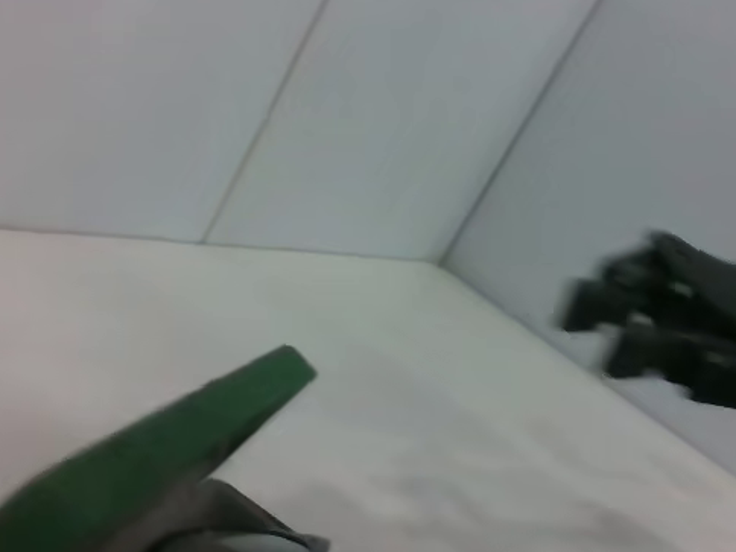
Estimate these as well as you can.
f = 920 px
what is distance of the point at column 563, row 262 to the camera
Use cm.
88.5
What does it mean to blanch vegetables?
Boil them briefly, then cool in ice water
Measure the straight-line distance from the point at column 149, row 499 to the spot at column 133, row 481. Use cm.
0.7
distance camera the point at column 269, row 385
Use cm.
29.3
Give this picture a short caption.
Robot gripper over an empty white surface
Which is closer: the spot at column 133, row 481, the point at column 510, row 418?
spot at column 133, row 481
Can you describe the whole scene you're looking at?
I see a plain white surface enclosed by pale grey-white panels that meet in a corner. A green finger-like piece reaches in from the lower left, and a blurry black shape comes in from the right. The surface in view looks bare apart from some soft shadows.
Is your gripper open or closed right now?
It looks open, with a wide gap between the green finger at the lower left and the dark part at the right.
